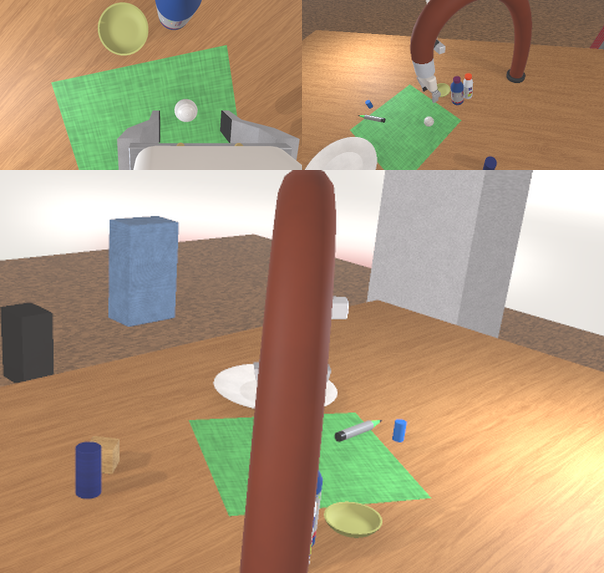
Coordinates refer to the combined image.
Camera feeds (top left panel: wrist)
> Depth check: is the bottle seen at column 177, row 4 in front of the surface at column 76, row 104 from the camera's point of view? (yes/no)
Yes.
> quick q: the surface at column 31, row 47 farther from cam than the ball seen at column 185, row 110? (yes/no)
Yes.
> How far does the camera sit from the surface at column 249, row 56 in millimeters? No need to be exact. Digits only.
287
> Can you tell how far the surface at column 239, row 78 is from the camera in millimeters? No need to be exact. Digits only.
296
